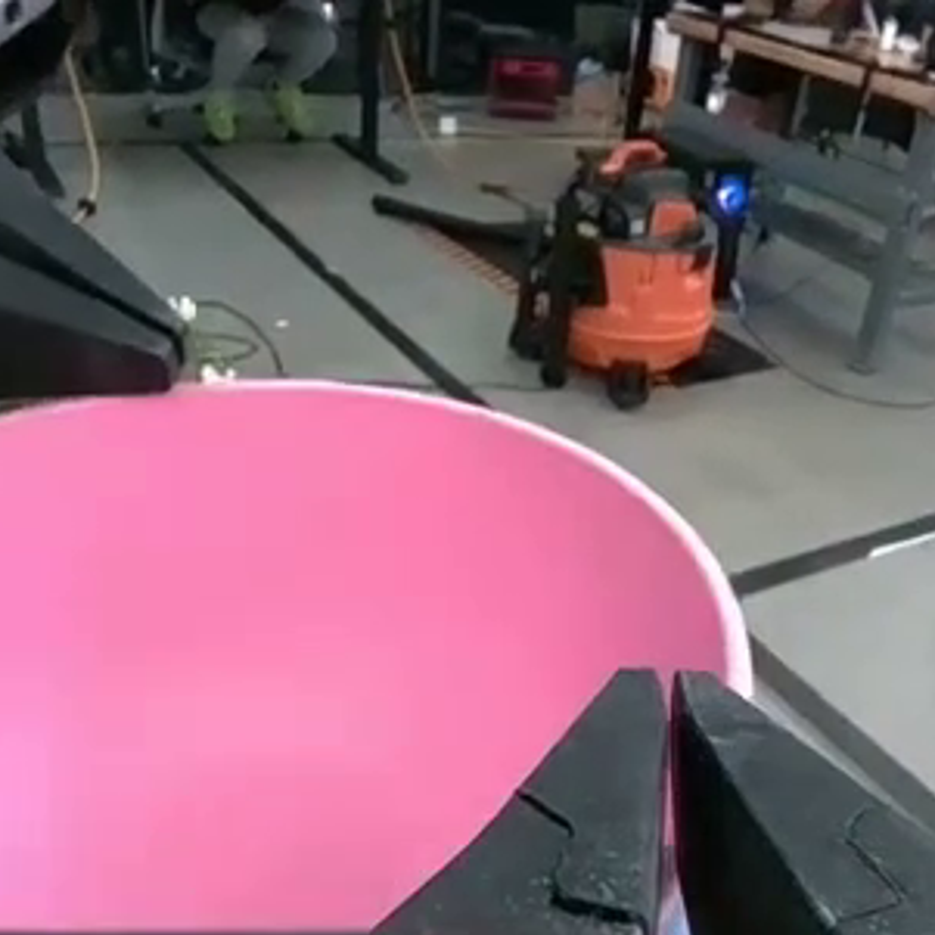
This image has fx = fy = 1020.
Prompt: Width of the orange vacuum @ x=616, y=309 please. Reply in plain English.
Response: Width-wise, the orange vacuum @ x=616, y=309 comes in at 0.54 m.

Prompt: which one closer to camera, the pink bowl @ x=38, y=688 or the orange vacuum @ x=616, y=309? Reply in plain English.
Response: Of the pink bowl @ x=38, y=688 and the orange vacuum @ x=616, y=309, the camera is closer to the pink bowl.

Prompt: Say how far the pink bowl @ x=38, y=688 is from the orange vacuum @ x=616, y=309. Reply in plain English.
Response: Going straight from the pink bowl @ x=38, y=688 to the orange vacuum @ x=616, y=309 covers 2.73 m.

